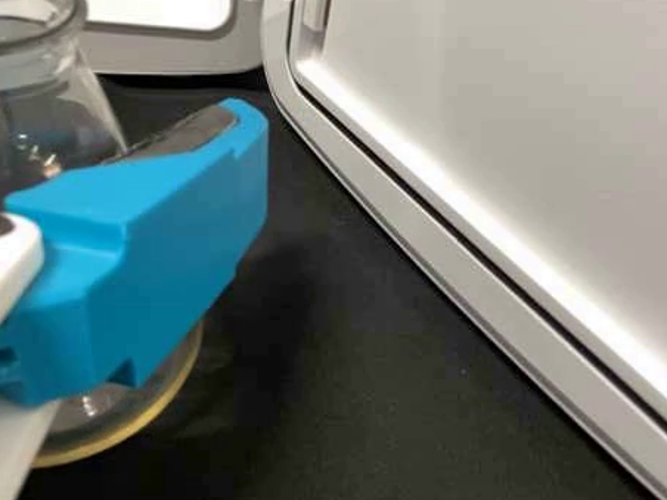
pixel column 500, row 485 depth estimate - 16.9 cm
Euclidean distance pixel column 650, row 450 to pixel column 655, row 465 - 0.4 cm
pixel column 291, row 174 vs pixel column 655, row 465 closest - pixel column 655, row 465
